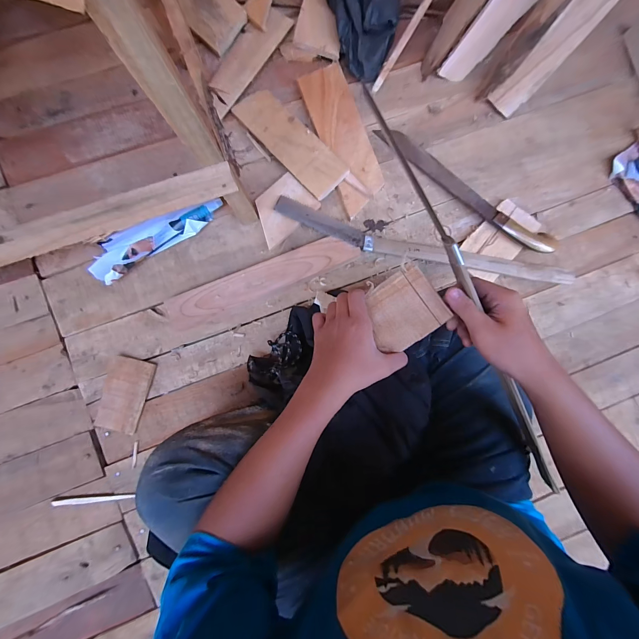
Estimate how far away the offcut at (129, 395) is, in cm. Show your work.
Opposite edges: (135, 358), (113, 431)
Actual size ~ 14.3 cm
Size in the image = sqrt((135 - 113)**2 + (431 - 358)**2) = 76 px
Focal length ~ 290 px
Distance = focal length * actual size / size in the image = 290 * 14.3 / 76 = 54.6 cm
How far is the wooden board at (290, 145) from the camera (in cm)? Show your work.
Opposite edges: (245, 97), (335, 187)
Actual size ~ 25.4 cm
Size in the image = sqrt((335 - 245)**2 + (187 - 97)**2) = 127 px
Distance = focal length * actual size / size in the image = 290 * 25.4 / 127 = 58.0 cm
